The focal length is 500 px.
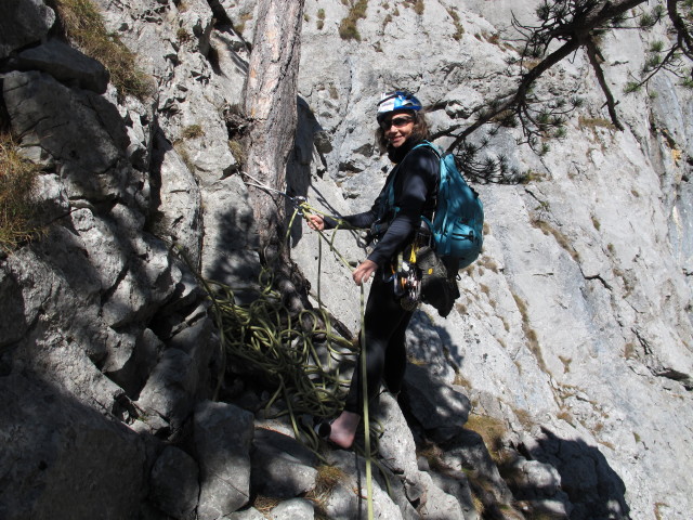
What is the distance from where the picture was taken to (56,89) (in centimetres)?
286

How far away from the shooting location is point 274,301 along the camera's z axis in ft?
13.9

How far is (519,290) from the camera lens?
33.5 feet

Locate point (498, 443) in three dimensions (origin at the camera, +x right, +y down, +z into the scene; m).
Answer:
(1.69, 2.03, 5.59)

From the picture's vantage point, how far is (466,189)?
3.19 metres

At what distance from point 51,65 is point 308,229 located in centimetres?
341

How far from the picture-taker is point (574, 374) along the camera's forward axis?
9.82 meters

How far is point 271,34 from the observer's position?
221 inches

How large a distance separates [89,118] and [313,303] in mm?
2935

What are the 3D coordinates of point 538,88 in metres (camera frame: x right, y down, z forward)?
(4.95, -4.42, 12.98)

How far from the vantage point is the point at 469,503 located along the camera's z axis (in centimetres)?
383

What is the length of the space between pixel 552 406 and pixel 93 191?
27.2 feet

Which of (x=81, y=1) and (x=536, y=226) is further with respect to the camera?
(x=536, y=226)

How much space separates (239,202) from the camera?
4.68m

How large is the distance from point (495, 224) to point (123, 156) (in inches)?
348

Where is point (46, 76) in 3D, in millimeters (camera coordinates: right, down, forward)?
(-1704, -1041, 2859)

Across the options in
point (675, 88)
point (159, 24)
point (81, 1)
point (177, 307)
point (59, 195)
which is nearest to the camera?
point (59, 195)

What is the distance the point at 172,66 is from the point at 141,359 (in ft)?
12.0

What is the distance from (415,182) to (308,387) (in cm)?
165

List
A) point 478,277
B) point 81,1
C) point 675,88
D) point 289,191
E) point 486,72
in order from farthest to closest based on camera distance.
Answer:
point 675,88 → point 486,72 → point 478,277 → point 289,191 → point 81,1

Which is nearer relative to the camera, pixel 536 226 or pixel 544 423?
pixel 544 423

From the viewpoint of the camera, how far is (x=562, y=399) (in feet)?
30.8

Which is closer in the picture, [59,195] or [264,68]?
[59,195]
